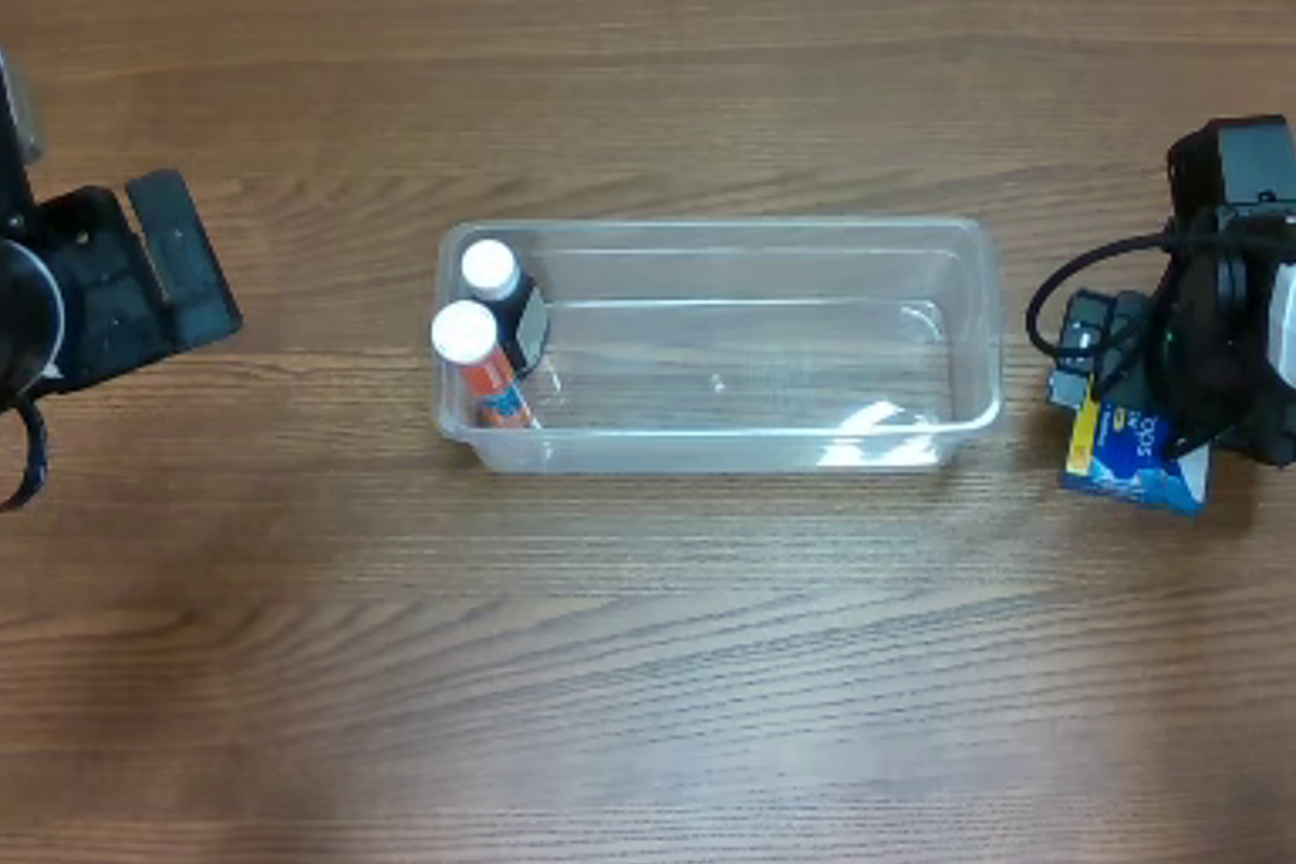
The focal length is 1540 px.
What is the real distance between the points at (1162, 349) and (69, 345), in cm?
53.7
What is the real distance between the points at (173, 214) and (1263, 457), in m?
0.586
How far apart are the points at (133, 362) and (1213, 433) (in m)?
0.561
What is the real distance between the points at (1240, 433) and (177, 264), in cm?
55.5
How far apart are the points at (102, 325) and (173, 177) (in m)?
0.065
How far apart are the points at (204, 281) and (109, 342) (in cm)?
4.2
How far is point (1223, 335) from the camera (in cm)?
72.1
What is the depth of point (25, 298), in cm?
51.6
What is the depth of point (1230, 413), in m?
0.839
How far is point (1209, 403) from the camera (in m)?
0.806
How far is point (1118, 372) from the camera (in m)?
0.843
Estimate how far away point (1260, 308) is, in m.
0.666
